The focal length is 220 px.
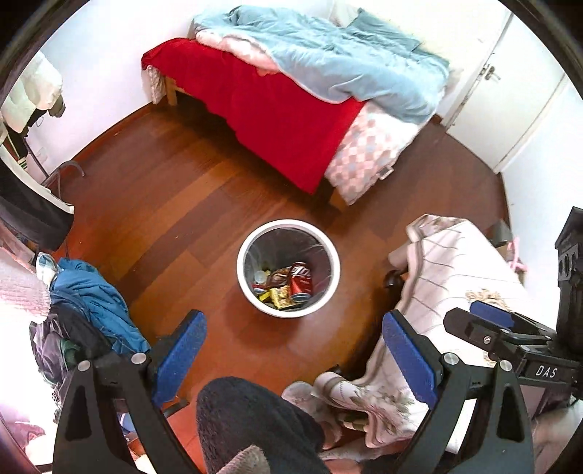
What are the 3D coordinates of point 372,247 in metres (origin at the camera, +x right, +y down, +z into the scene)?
(0.335, 0.000, 0.898)

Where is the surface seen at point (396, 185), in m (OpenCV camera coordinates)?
(0.567, -0.339, 1.105)

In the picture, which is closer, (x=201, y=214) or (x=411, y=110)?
(x=411, y=110)

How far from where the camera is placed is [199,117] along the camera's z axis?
110.1 cm

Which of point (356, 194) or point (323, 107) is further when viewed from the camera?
point (356, 194)

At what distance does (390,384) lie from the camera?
0.33 m

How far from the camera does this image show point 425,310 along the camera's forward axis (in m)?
0.41

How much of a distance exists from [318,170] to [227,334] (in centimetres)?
63.5

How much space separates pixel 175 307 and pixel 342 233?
2.286ft

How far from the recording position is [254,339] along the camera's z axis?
0.67 metres

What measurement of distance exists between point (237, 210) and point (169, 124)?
81.1cm

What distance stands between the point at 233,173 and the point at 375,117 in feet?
2.13

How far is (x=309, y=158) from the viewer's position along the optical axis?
2.436 ft

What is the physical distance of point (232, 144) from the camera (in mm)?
1026

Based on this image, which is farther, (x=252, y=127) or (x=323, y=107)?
(x=252, y=127)

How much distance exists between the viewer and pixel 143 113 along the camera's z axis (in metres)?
1.06

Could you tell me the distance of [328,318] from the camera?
0.74m

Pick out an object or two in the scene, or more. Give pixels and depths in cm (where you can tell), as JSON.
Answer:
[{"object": "red soda can", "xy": [301, 283], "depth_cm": 62.4}, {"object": "white round trash bin", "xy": [248, 288], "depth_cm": 47.8}, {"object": "bed", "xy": [277, 98], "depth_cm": 64.6}, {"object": "yellow snack wrapper", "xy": [279, 297], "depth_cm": 62.9}, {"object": "blue jacket", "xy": [95, 299]}]
